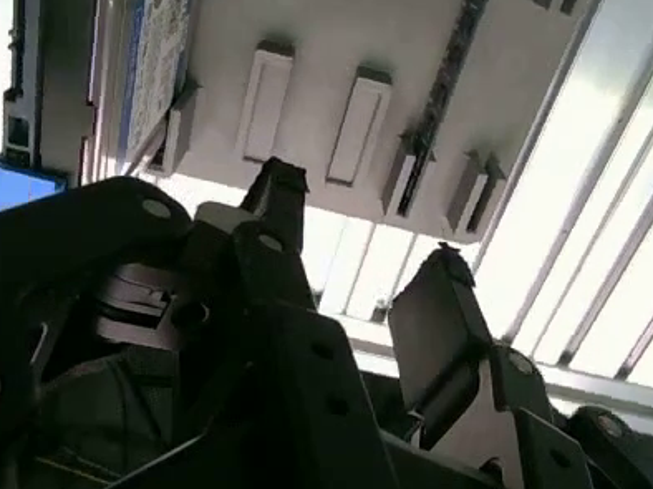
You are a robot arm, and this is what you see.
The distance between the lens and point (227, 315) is 103 mm.
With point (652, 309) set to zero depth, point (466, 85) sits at -68 mm.
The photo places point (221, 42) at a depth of 303 mm.
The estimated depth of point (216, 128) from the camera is 324 mm.
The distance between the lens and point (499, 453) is 97 mm.
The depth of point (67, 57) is 164 mm.
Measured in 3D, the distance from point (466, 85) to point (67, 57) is 199 mm.
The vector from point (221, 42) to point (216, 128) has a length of 41 mm.
